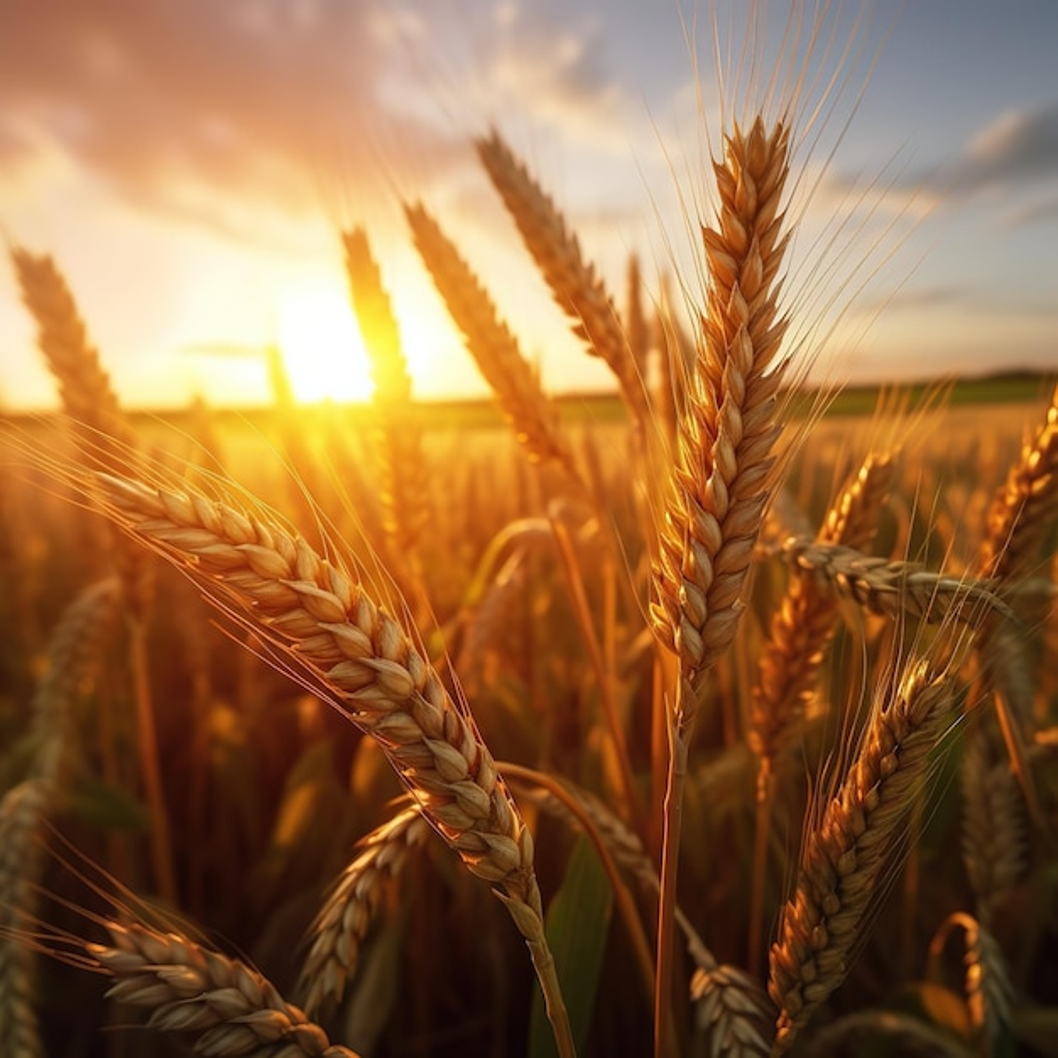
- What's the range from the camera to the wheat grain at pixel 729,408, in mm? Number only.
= 183
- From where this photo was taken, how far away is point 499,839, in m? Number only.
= 0.178
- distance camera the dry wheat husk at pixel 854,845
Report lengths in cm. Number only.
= 19.4
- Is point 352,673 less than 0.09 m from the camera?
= Nope
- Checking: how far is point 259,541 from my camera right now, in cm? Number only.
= 17.5
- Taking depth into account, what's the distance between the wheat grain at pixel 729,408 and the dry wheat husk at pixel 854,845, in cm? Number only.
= 8.0
